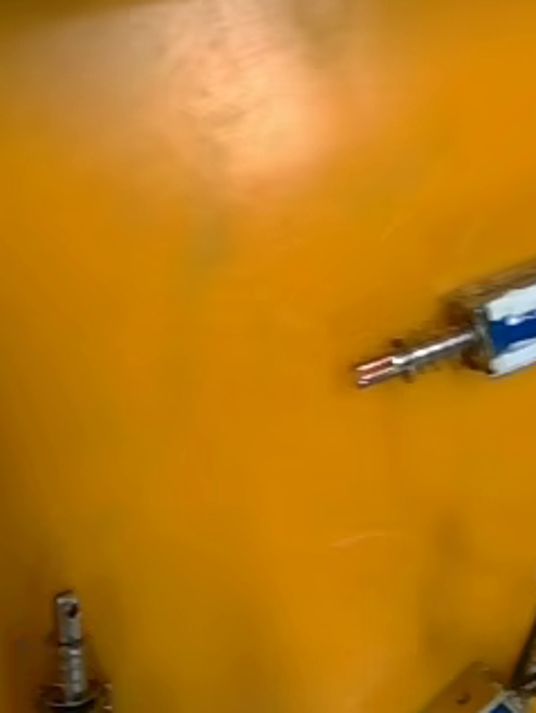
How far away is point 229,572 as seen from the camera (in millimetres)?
179

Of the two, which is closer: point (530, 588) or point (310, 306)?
point (310, 306)

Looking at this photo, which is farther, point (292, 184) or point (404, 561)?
point (404, 561)

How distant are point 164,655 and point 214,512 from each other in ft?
0.10

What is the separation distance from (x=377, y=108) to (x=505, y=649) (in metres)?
0.12

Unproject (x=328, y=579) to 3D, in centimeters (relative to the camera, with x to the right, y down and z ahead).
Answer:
(1.2, 4.6, 18.4)

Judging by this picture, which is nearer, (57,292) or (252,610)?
(57,292)

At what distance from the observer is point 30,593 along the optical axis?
17.1 centimetres

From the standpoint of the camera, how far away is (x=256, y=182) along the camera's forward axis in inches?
6.46

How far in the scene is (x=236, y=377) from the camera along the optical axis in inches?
6.73

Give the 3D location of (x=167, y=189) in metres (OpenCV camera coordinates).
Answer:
(-0.019, -0.031, 0.161)

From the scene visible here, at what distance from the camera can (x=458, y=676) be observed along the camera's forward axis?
0.20 metres

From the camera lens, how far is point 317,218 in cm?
16.8

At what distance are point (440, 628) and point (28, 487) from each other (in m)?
0.09

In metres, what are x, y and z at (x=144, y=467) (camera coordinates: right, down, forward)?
(-0.024, 0.021, 0.171)

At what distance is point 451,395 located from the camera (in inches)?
7.14

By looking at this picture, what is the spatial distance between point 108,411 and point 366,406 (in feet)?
0.17

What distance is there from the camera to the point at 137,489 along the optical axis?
171mm

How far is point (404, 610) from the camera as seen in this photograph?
189mm

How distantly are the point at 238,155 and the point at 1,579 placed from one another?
3.66 inches

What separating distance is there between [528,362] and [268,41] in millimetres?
76
